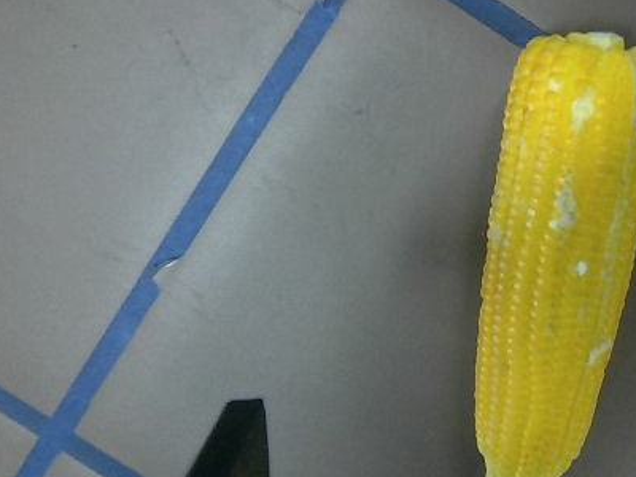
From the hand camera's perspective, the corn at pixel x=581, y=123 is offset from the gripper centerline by 2 inches up.
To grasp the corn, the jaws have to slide right.
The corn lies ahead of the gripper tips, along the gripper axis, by 3 inches.
